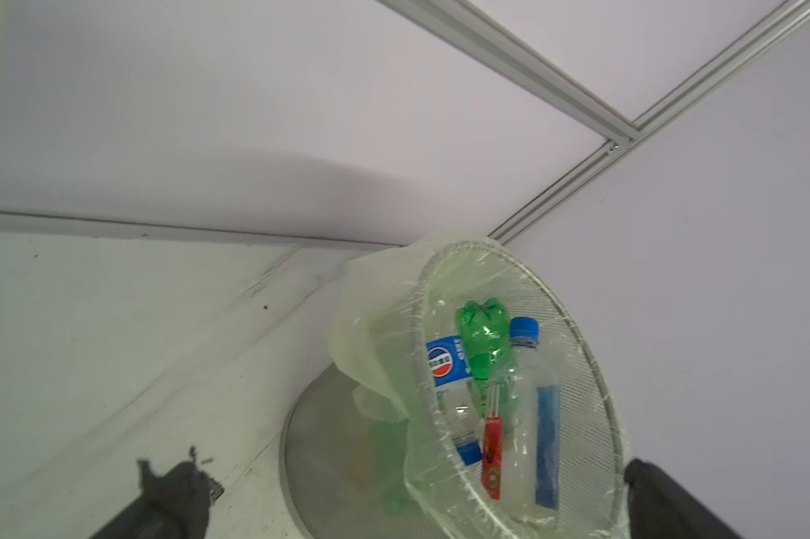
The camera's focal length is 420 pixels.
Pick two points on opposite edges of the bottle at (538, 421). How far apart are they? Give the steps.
Actual span ≈ 5.4 cm
Opposite edges: (504, 424), (559, 420)
Apparent span = √((559 − 504)² + (424 − 420)²) = 55 px
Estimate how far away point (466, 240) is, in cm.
41.5
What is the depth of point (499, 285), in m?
0.469
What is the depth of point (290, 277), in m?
0.606
